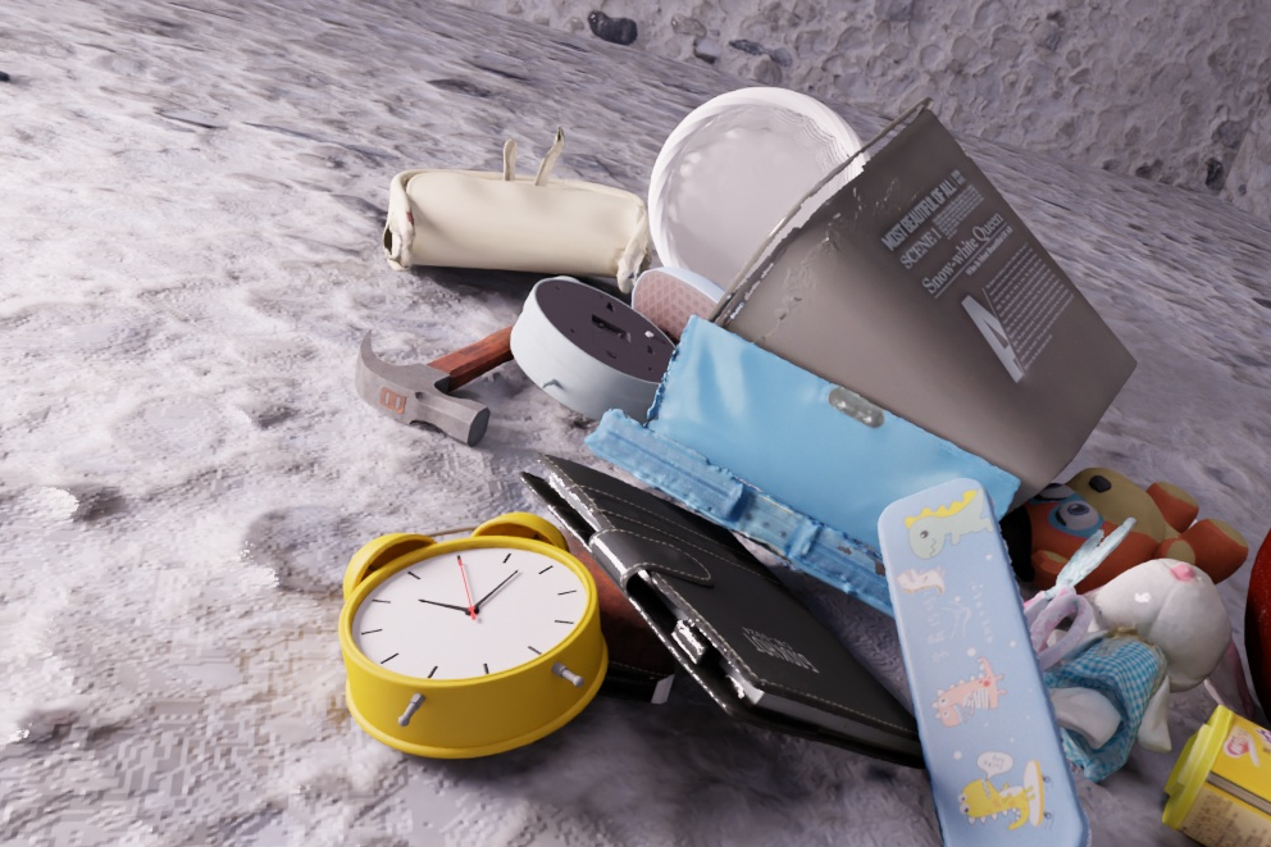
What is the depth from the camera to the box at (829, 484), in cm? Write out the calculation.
Opposite edges: (675, 349), (1000, 517)
Physical size across the line of sight ≈ 21.3 cm
Size in the image = √((1000 - 675)² + (517 - 349)²) = 366 px
Focal length ≈ 1180 px
Depth = focal length × physical size / size in the image = 1180 × 21.3 / 366 = 68.7 cm
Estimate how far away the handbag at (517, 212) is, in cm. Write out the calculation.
Opposite edges: (388, 195), (648, 222)
Physical size across the line of sight ≈ 21.9 cm
Size in the image = √((648 - 388)² + (222 - 195)²) = 261 px
Depth = focal length × physical size / size in the image = 1180 × 21.9 / 261 = 99.0 cm
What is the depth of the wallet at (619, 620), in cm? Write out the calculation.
Opposite edges: (570, 532), (607, 695)
Physical size across the line of sight ≈ 8.7 cm
Size in the image = √((607 - 570)² + (695 - 532)²) = 167 px
Depth = focal length × physical size / size in the image = 1180 × 8.7 / 167 = 61.5 cm
